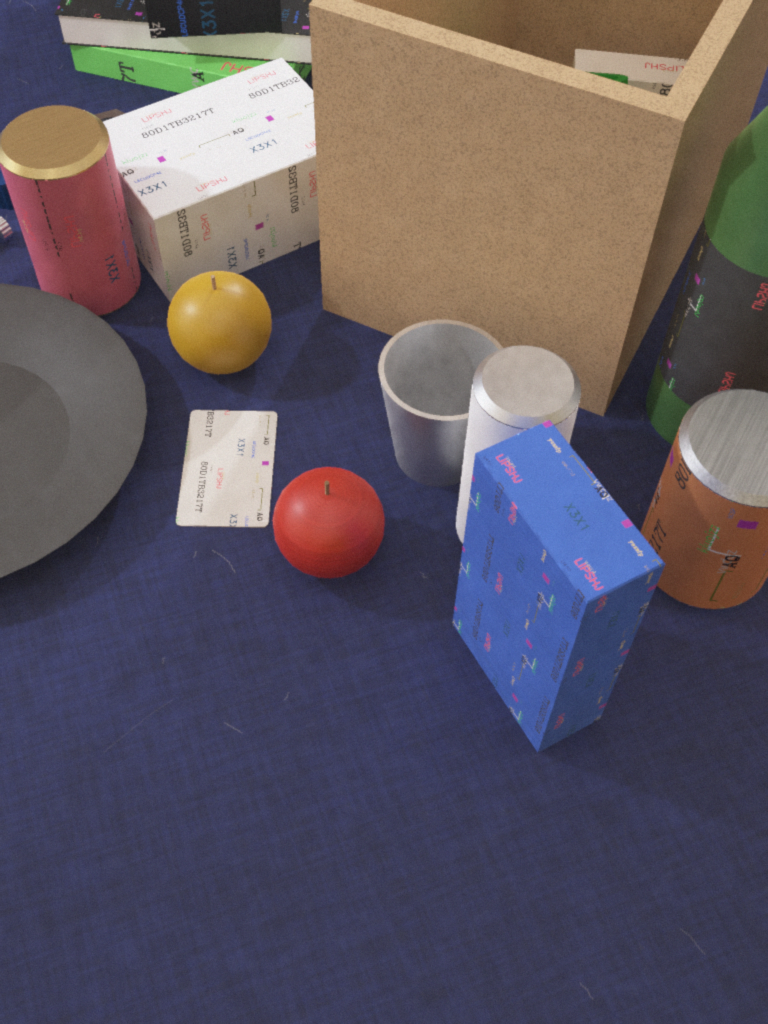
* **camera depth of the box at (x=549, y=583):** 48.1 centimeters.
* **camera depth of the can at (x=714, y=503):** 55.6 centimeters.
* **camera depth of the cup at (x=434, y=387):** 68.4 centimeters.
